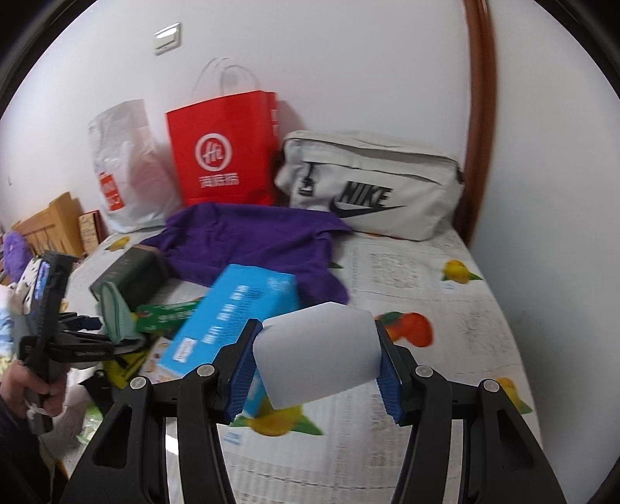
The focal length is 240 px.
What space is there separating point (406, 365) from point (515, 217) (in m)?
0.511

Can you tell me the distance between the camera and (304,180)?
16.92 inches

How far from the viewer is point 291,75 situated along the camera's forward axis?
1.384 ft

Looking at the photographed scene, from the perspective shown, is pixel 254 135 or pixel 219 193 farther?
pixel 219 193

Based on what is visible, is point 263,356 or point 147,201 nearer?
point 263,356

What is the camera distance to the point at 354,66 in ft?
1.316

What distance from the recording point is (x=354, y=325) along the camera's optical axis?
0.090m

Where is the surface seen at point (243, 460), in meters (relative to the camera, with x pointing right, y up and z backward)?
(-0.063, -0.172, -0.149)

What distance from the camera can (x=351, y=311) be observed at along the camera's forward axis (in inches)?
3.82

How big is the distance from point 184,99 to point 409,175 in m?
0.581

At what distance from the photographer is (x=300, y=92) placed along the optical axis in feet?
1.472

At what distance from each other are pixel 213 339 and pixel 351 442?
15.4cm

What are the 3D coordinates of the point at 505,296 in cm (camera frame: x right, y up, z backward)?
(42.9, -7.5, -40.8)

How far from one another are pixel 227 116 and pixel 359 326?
471 millimetres

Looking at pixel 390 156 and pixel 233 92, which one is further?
pixel 233 92

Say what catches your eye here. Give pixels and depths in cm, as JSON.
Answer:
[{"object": "red paper bag", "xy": [221, 155], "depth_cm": 43.3}, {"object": "white sponge block", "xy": [318, 357], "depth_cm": 8.7}, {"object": "green packet", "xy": [167, 314], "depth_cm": 26.0}, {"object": "fruit-print tablecloth", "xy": [446, 310], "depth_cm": 28.6}, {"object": "grey Nike bag", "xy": [372, 190], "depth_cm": 39.7}, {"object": "purple cloth", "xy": [256, 240], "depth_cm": 42.3}]

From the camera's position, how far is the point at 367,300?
0.308 m

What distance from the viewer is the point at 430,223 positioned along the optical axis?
0.413m
